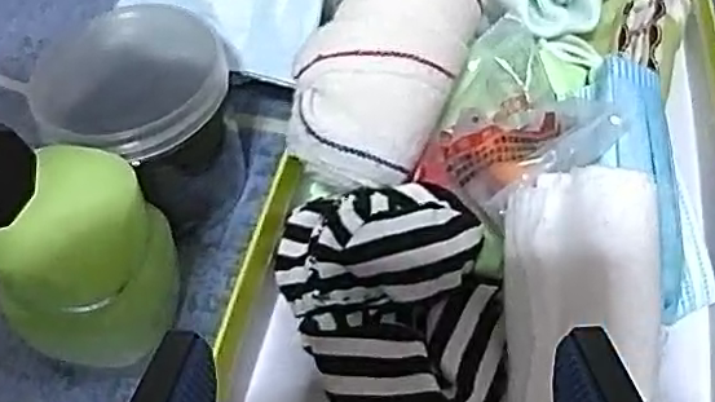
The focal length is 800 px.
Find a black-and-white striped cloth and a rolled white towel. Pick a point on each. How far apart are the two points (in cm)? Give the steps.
Black-and-white striped cloth: pixel (396, 299), depth: about 22.1 cm
Rolled white towel: pixel (383, 53), depth: about 24.5 cm
Gap in the image plane: about 7.2 cm
Depth gap = 24.5 - 22.1 = 2.4 cm
Total distance = sqrt(gap in the image plane^2 + depth gap^2) = sqrt(7.2^2 + 2.4^2) = 7.6 cm
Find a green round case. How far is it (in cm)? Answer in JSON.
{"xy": [85, 260], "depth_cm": 20.7}
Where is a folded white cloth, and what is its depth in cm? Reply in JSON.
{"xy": [577, 273], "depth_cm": 20.9}
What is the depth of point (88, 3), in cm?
38.3
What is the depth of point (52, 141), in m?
0.244
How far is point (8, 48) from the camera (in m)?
0.362
